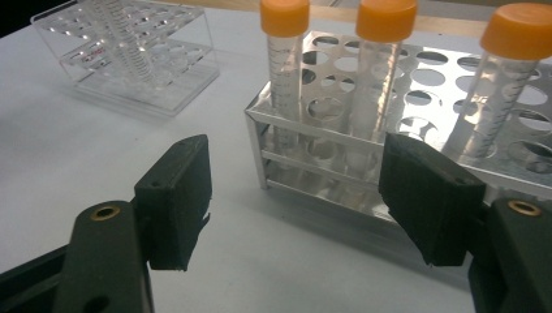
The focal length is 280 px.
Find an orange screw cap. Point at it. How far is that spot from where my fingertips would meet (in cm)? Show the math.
Where the fingertips would meet: pixel (297, 178), depth ≈ 11.2 cm
Orange screw cap: pixel (287, 28), depth ≈ 11.4 cm
Forward = object depth - fingertip depth = 11.4 - 11.2 = 0.2 cm
Right of the fingertips ≈ -0.4 cm
Down from the fingertips ≈ -6.1 cm
Straight-line distance = √(forward² + right² + down²) = √(0.2² + (-0.4)² + (-6.1)²) = 6.1 cm
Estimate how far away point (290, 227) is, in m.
0.185
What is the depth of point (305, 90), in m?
0.161
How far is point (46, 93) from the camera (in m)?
0.318
